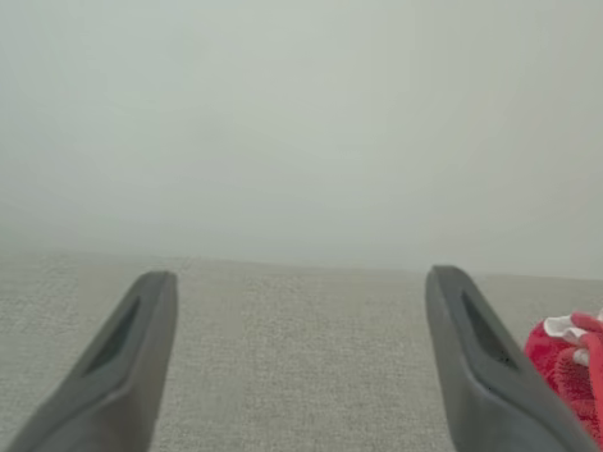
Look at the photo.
How far apart, point to point, are pixel 229,421 and pixel 389,398 in millimetres?
About 71 mm.
Pixel 229,421 is how far from the camera in millimetres?
About 246 mm.
how far between pixel 23,279 and pixel 302,409
Report lengths in millimetres.
About 155 mm.
How big is the depth gap between pixel 23,279 and pixel 389,398 in millimetres?
About 41 mm.
Find the distance between pixel 302,409 and the camera. Report lengths in millimetres.
About 258 mm.
